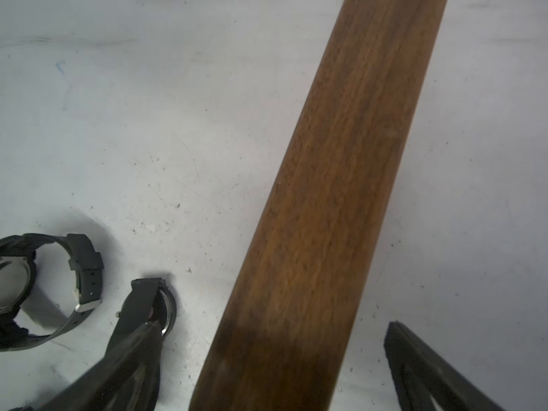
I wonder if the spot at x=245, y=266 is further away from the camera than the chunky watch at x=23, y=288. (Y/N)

N

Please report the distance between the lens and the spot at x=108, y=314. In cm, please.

about 17.3 centimeters

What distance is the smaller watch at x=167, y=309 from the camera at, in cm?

about 16.5 centimeters

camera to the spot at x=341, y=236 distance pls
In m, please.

about 0.090 meters

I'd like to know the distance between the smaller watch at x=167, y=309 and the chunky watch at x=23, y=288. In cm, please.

about 11.8 centimeters

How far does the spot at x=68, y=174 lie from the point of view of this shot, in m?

about 0.202 meters

